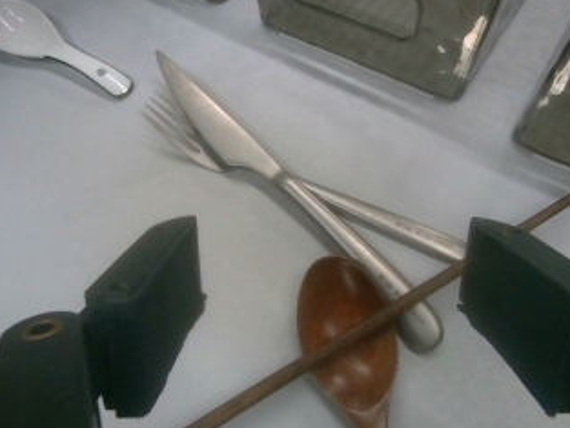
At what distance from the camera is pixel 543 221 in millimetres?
181

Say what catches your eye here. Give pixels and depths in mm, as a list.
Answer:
- wooden spoon (337,299): 173 mm
- knife (246,153): 219 mm
- fork (183,132): 247 mm

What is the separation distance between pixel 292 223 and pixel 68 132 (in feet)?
0.530

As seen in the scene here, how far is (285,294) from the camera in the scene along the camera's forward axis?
0.194 meters

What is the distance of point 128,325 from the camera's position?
6.6 centimetres

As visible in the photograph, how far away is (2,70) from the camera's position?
0.954ft

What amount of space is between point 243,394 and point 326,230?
0.085 meters

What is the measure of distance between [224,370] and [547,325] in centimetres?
14.4

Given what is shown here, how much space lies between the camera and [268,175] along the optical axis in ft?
0.697

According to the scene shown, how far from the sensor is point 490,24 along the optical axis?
0.618ft

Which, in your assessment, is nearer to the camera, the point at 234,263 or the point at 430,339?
the point at 430,339

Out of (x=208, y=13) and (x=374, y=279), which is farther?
(x=208, y=13)

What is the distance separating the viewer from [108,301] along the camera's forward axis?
65 millimetres

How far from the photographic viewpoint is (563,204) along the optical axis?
18.3 cm

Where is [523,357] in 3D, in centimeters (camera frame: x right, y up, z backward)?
(4.6, -2.8, -7.5)

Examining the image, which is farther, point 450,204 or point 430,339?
point 450,204

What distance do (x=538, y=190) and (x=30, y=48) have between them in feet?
1.117

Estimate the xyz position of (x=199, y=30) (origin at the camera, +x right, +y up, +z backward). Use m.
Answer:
(-0.062, 0.135, -0.290)
